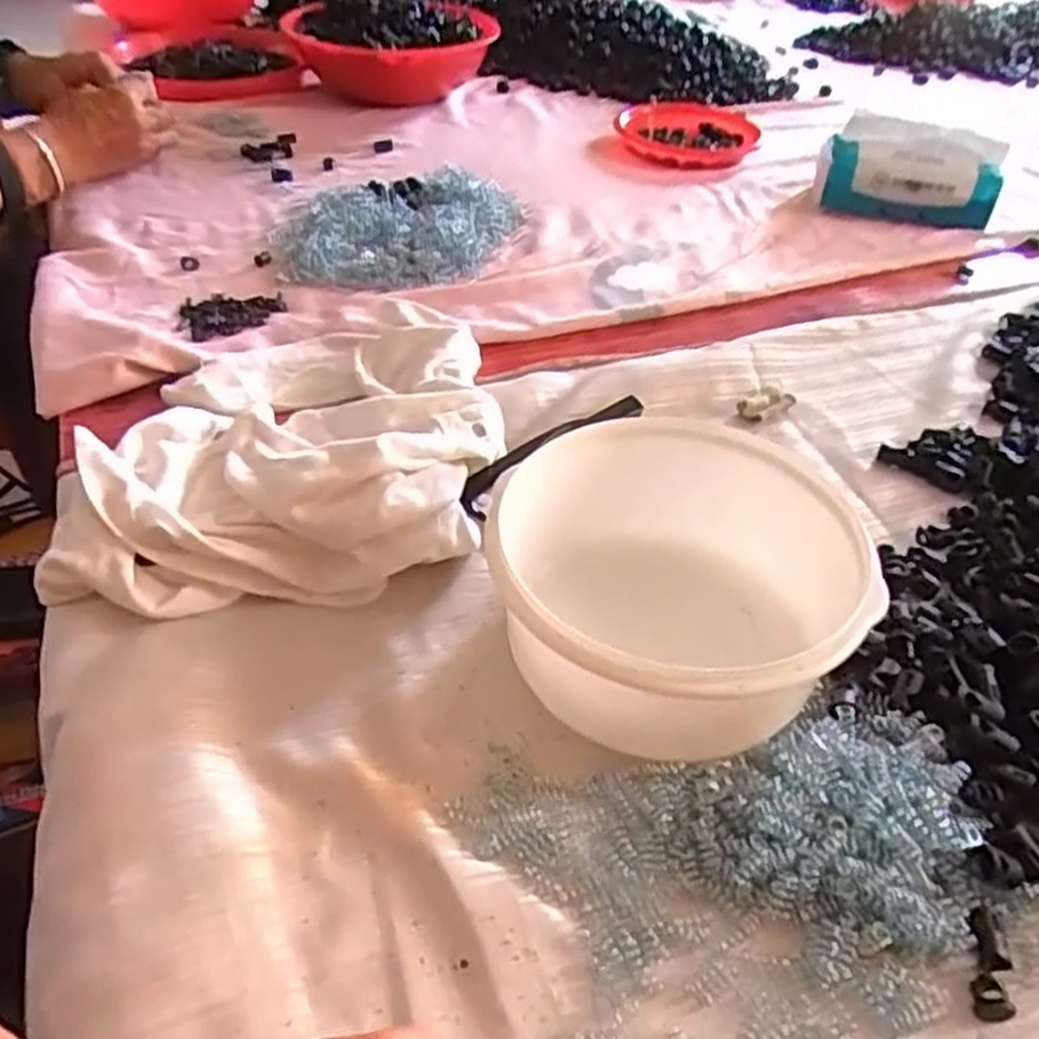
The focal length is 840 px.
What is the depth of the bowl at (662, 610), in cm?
37.7
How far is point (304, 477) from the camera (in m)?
0.463
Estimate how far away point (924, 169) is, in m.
0.770
